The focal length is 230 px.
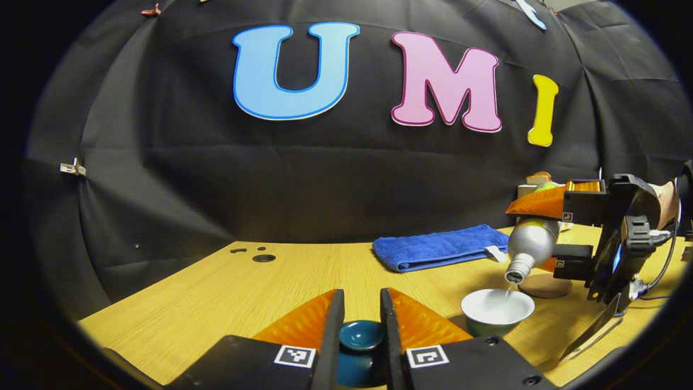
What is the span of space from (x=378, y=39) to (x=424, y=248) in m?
0.594

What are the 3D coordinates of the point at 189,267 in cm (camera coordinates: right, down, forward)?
(-33.3, 17.5, 37.3)

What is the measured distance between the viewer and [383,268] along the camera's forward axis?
0.437 metres

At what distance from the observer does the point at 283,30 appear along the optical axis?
16.36 inches

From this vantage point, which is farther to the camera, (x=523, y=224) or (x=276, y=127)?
(x=276, y=127)

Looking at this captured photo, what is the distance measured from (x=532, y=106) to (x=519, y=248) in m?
0.694

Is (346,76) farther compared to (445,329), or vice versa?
(346,76)

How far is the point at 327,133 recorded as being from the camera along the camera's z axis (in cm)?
51.8

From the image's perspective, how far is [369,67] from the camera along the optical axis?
0.471m

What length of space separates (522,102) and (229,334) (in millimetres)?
944

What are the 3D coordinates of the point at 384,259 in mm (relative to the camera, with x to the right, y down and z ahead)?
(78, 155, 456)

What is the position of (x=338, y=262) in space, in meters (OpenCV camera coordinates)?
(-0.019, 0.168, 0.478)

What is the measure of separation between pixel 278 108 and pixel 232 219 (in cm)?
35.3

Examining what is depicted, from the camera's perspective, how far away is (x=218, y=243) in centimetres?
57.2

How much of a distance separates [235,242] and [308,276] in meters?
0.321

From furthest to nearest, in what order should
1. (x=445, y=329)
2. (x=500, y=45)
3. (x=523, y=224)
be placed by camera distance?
(x=500, y=45) > (x=523, y=224) > (x=445, y=329)

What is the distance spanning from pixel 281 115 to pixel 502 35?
0.793 m

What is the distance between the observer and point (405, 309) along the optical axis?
0.354 ft

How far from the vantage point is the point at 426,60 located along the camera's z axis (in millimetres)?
469

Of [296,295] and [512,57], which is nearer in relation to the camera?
[296,295]

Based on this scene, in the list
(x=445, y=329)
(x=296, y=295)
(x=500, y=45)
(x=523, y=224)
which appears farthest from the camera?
(x=500, y=45)

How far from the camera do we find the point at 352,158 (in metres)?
0.543

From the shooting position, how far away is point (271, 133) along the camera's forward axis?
1.648 ft
